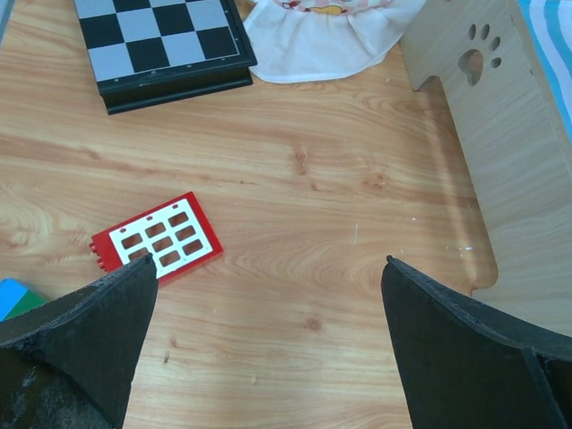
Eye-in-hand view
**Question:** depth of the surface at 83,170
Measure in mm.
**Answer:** About 374 mm.

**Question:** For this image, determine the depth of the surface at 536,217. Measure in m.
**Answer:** About 0.334 m.

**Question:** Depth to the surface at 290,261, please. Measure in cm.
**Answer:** About 39.2 cm.

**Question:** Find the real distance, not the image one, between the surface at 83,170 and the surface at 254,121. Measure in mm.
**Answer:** About 180 mm.

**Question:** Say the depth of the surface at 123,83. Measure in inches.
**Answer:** About 14.4 in.

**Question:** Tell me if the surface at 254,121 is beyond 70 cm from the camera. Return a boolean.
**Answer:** False

